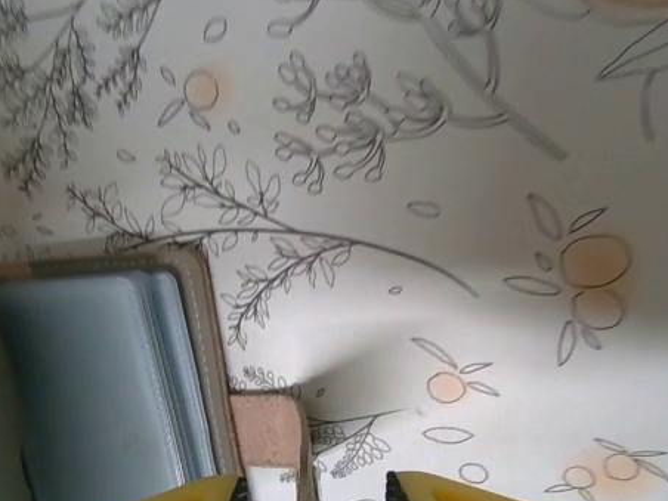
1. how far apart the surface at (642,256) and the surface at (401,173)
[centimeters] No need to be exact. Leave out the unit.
5
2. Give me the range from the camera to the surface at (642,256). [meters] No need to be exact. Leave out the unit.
0.11
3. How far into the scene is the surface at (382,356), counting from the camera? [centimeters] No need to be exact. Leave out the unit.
14
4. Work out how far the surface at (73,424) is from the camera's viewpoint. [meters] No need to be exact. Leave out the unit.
0.16
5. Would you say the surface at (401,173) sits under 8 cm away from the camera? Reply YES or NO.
NO
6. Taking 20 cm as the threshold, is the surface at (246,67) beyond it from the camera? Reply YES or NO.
NO
